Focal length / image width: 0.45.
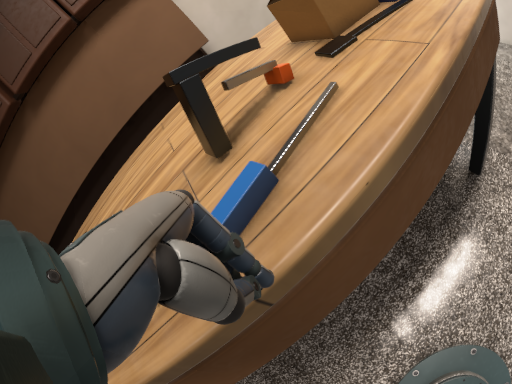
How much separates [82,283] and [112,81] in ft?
6.444

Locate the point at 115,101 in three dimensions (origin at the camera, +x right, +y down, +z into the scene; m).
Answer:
(-1.118, -0.720, 1.512)

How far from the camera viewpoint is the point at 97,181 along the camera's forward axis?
192.8 cm

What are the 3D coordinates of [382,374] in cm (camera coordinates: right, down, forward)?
(51.4, 74.2, 63.4)

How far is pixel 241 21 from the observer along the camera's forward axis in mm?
1779

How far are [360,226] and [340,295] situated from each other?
146 millimetres

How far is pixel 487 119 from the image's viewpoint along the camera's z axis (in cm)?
54.7

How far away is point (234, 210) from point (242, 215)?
0.53 inches

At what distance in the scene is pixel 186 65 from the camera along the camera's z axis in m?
0.298

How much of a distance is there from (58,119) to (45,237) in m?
1.204

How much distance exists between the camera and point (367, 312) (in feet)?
2.751

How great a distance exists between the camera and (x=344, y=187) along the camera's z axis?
21.9 centimetres

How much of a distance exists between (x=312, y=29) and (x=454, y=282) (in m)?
1.055

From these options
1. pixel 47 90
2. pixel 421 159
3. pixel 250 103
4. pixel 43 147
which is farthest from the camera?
pixel 43 147

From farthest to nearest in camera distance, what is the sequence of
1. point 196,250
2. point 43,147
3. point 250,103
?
point 43,147, point 250,103, point 196,250

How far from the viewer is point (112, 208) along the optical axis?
0.682 m

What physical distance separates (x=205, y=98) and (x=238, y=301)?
0.311 metres

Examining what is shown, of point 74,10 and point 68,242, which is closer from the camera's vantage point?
point 74,10

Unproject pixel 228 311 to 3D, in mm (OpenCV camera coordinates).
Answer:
(-13, 55, 97)

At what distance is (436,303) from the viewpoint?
2.198 ft

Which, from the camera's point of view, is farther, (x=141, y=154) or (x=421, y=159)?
(x=141, y=154)

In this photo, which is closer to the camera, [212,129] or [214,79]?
[212,129]

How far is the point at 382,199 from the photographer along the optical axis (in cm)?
24.3
